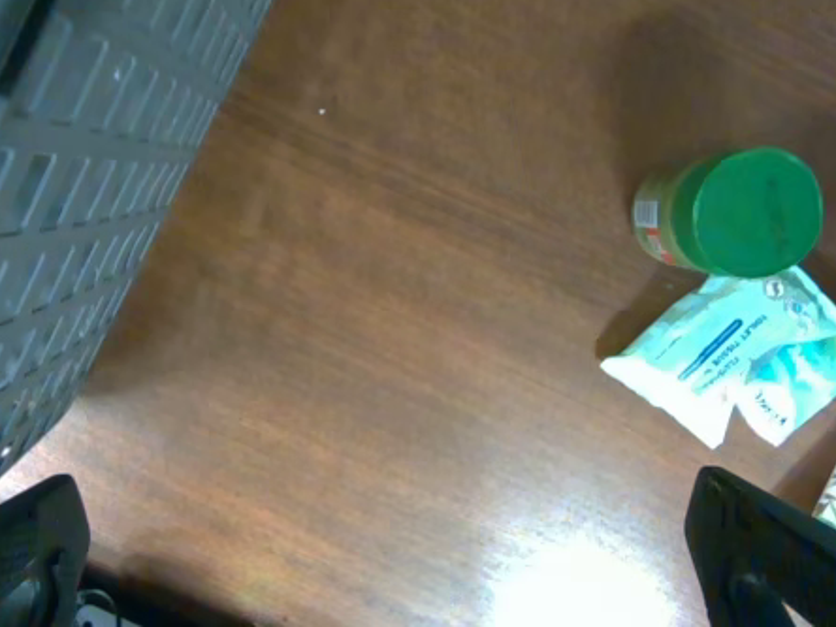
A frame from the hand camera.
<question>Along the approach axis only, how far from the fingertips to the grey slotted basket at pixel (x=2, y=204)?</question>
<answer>9 centimeters</answer>
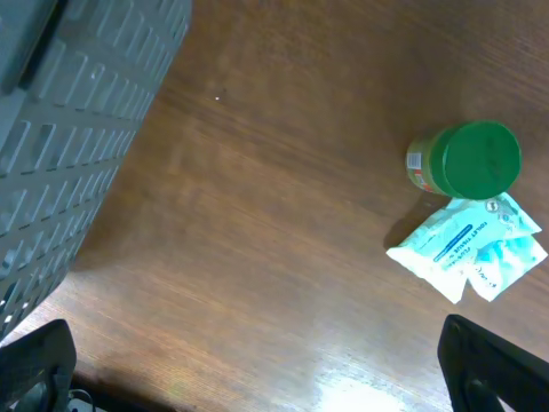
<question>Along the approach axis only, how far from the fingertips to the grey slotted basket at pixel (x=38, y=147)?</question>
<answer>11 centimeters</answer>
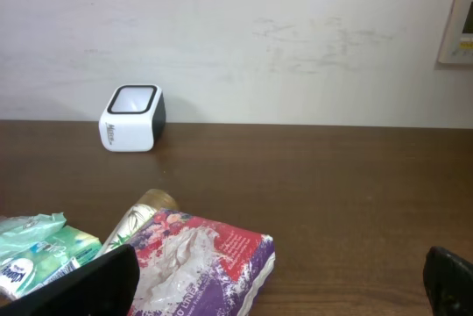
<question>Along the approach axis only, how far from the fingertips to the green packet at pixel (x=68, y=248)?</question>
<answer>14 centimeters</answer>
